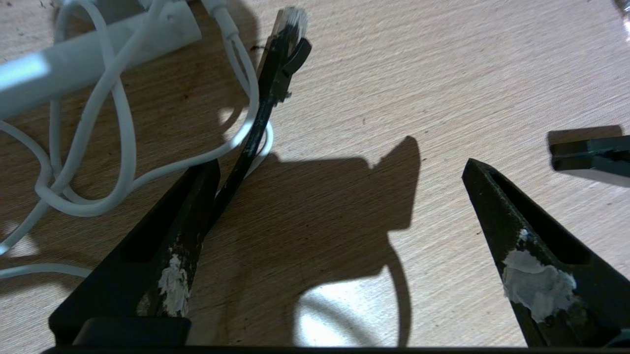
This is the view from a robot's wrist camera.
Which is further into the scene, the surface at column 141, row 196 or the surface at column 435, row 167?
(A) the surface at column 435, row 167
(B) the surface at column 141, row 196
(A) the surface at column 435, row 167
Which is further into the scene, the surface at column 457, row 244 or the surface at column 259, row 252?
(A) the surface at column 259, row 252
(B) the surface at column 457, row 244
(B) the surface at column 457, row 244
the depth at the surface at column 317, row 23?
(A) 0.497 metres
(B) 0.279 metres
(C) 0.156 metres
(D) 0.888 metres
(C) 0.156 metres
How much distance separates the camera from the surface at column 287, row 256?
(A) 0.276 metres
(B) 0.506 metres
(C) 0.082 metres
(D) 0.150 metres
(D) 0.150 metres
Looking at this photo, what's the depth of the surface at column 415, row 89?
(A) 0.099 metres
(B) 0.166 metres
(B) 0.166 metres
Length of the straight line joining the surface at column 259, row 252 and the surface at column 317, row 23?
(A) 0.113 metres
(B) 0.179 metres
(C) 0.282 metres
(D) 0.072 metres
(A) 0.113 metres
